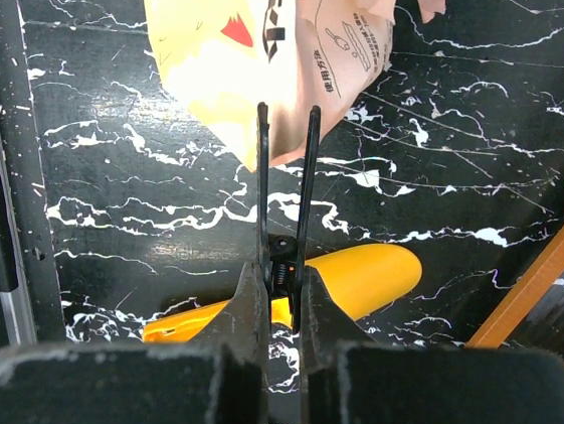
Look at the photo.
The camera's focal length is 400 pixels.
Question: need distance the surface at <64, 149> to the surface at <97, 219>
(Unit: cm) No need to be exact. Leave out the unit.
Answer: 6

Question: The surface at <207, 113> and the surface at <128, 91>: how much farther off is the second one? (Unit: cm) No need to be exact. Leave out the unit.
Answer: 11

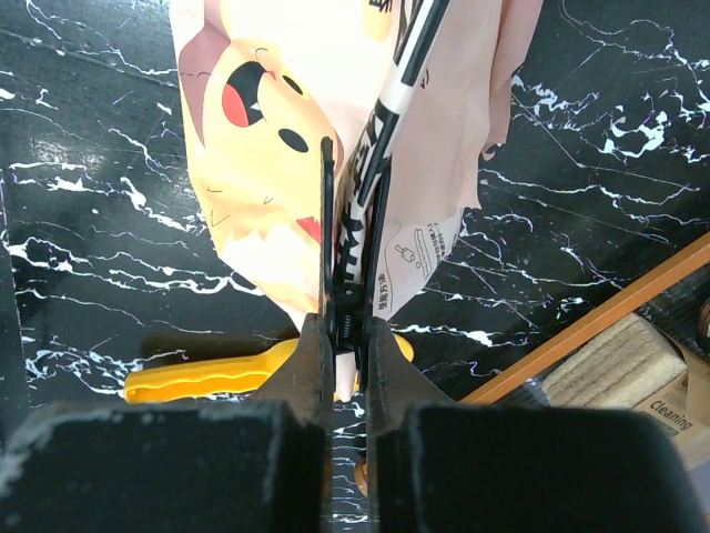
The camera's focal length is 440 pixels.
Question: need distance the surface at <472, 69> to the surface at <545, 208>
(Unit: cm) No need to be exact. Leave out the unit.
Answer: 18

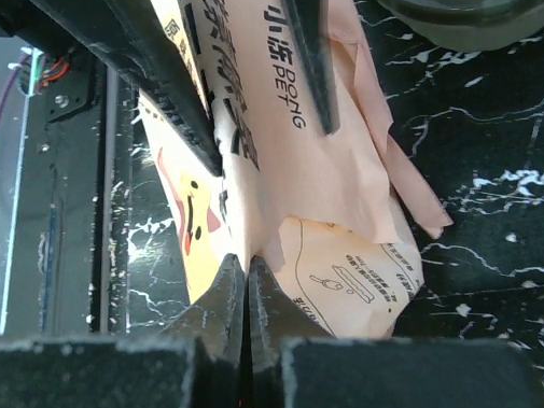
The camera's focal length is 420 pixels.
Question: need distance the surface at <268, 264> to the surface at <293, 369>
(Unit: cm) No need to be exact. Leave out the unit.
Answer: 11

